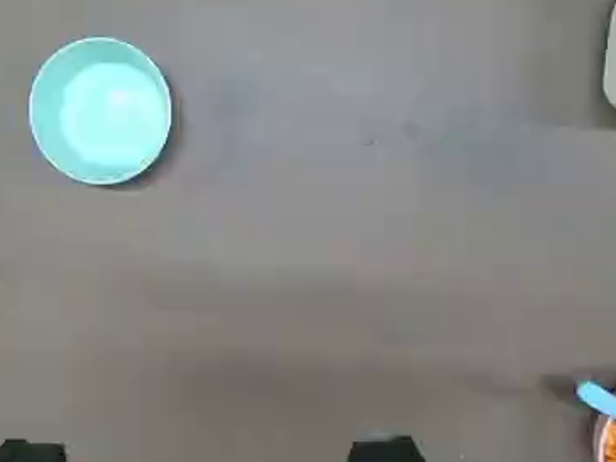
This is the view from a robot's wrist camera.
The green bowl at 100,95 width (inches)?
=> approx. 4.7 in
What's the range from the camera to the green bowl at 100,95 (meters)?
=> approx. 0.580 m
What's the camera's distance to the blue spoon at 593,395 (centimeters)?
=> approx. 51.8 cm
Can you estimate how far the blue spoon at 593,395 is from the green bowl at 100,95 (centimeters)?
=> approx. 48.2 cm
